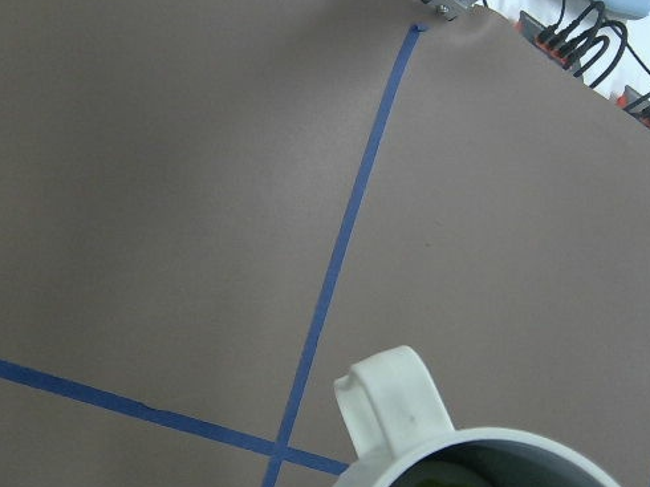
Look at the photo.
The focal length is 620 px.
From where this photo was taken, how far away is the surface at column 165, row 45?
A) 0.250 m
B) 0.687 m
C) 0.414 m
C
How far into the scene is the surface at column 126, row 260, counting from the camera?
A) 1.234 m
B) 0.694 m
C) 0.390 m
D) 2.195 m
C
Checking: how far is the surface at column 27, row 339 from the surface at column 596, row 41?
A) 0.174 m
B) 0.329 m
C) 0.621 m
C
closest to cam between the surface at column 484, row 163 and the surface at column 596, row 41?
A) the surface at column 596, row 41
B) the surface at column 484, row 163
B
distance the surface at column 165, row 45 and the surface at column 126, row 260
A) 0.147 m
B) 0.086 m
A
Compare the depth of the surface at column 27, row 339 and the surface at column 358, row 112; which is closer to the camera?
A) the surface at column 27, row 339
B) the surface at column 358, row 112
A
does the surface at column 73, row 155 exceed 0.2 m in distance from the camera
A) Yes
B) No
A
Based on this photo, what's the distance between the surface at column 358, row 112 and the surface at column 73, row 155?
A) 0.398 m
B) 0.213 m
B
